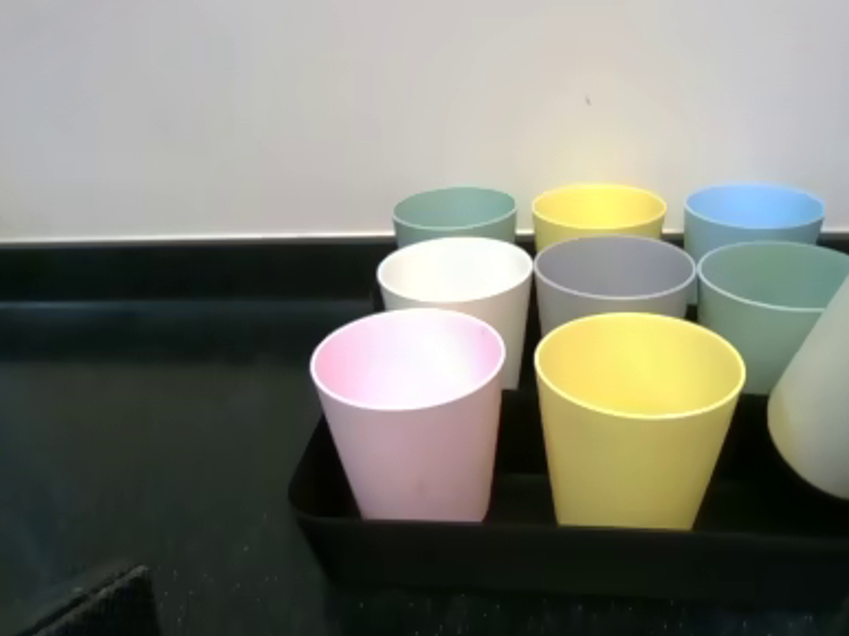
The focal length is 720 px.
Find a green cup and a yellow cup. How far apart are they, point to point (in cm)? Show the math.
Green cup: pixel (465, 201), depth ≈ 43.8 cm
Yellow cup: pixel (641, 375), depth ≈ 29.3 cm
Gap across the image ≈ 13.2 cm
Depth gap = 43.8 − 29.3 = 14.5 cm
Straight-line distance = √(gap across the image² + depth gap²) = √(13.2² + 14.5²) = 19.6 cm
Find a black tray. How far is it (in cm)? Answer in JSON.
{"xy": [784, 546], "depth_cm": 24.3}
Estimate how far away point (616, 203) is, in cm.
41.9
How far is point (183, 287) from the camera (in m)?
0.535
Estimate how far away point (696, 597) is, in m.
0.270
